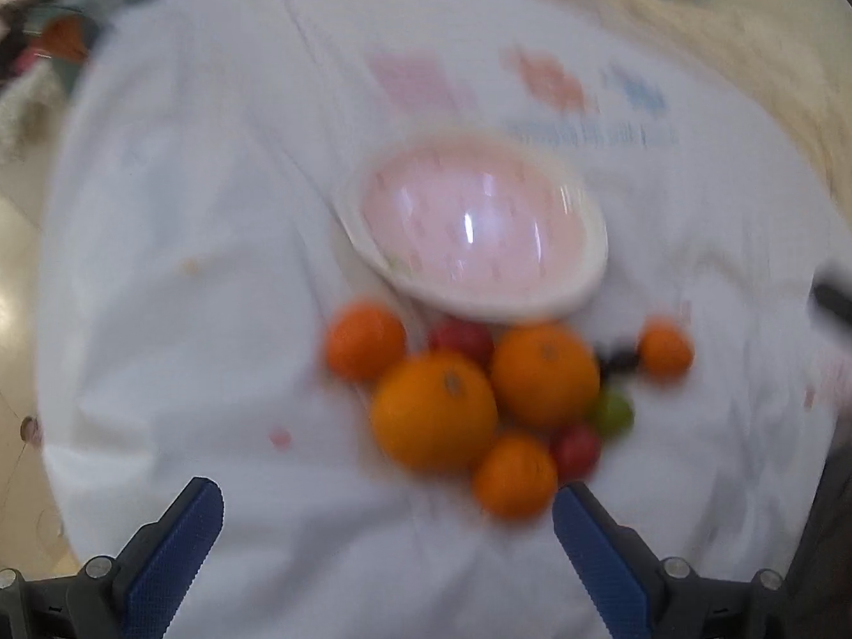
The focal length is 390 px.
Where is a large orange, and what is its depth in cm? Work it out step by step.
Location: (432, 409)
Edges: (372, 426), (495, 401)
Apparent span = sqrt((495 - 372)^2 + (426 - 401)^2) = 126 px
Actual span ≈ 6.3 cm
Depth = focal length * actual span / apparent span = 390 * 6.3 / 126 = 19.5 cm
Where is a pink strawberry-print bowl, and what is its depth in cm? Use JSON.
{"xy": [478, 225], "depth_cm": 29.1}
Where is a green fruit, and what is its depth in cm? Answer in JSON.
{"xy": [609, 415], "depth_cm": 20.0}
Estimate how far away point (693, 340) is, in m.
0.247
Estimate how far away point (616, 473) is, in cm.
20.3
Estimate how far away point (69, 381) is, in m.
0.203
